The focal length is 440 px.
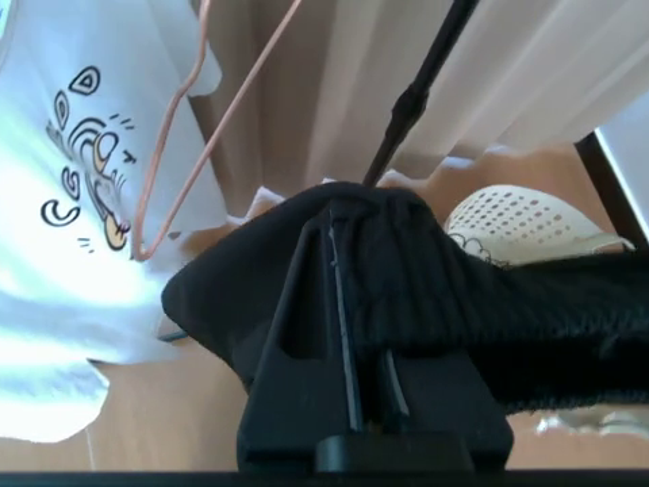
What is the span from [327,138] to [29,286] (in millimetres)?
782

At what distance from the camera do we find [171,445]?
1.104 m

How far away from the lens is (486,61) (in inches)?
34.02

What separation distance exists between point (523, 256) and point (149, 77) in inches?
44.10

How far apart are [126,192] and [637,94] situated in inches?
53.80

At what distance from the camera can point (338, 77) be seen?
0.817 metres

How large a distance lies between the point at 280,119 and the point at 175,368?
70.8 centimetres

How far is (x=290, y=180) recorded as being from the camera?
47.17 inches

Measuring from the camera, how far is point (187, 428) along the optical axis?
3.679ft

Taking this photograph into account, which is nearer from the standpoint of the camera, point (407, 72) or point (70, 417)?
point (70, 417)

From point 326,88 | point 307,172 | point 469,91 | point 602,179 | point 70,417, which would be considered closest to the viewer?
point 70,417

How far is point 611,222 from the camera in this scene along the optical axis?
1.438 metres

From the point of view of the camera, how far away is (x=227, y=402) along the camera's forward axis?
115.1cm

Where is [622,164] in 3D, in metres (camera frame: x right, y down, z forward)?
(0.918, -0.244, 1.357)

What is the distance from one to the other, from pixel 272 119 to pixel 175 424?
800mm

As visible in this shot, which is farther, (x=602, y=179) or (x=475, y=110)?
(x=602, y=179)

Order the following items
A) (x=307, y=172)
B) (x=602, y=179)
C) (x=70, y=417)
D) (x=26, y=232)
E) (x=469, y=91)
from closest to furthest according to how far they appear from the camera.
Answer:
(x=26, y=232)
(x=70, y=417)
(x=469, y=91)
(x=307, y=172)
(x=602, y=179)

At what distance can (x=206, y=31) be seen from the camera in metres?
0.517

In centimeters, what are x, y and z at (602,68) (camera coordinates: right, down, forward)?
(67.0, -42.3, 106.2)

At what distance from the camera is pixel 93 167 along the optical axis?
0.491 meters

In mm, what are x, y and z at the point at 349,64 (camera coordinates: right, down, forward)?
(48, -334, 817)

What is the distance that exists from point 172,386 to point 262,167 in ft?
2.052

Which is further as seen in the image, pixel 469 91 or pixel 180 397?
pixel 180 397
